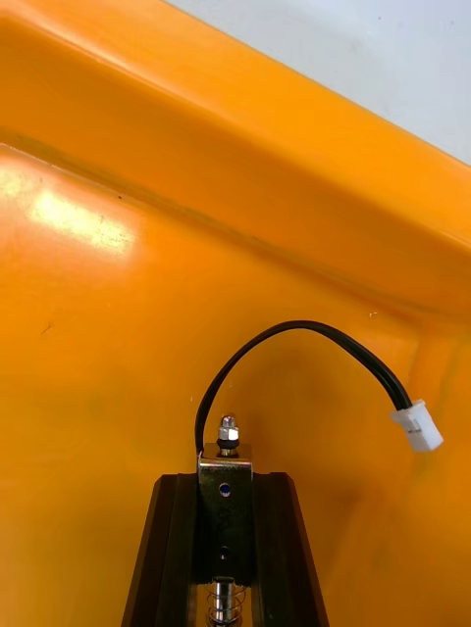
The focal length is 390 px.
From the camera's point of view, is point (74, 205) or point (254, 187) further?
point (74, 205)

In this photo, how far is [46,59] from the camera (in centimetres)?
6.7

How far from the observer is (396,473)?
13.3cm

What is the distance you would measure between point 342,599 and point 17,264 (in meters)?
0.158

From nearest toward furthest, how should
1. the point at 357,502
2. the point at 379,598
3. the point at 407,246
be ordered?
the point at 407,246 < the point at 379,598 < the point at 357,502

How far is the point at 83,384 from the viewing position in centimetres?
12.5

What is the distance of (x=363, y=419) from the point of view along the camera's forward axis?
0.143m

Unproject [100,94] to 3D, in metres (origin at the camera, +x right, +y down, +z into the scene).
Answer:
(-0.024, -0.040, 0.072)

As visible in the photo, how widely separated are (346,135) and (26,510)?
14.0cm

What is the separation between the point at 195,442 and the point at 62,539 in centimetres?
5.3

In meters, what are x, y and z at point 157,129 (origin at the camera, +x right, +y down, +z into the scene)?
(-0.014, -0.035, 0.078)

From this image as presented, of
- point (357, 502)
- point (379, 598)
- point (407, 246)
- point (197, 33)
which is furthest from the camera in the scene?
point (357, 502)

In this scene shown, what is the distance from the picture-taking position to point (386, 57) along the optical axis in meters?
0.145

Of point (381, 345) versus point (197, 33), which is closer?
point (197, 33)

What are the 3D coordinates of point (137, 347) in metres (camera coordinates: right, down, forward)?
(-0.029, 0.014, 0.128)

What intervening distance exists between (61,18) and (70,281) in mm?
77

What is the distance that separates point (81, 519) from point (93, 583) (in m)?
0.023

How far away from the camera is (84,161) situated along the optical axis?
0.111 m

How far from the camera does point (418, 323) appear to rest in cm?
14.0

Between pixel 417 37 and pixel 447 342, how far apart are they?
11.7cm

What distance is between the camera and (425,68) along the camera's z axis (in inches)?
5.81

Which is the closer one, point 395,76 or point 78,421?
point 78,421

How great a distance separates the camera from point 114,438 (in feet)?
0.417
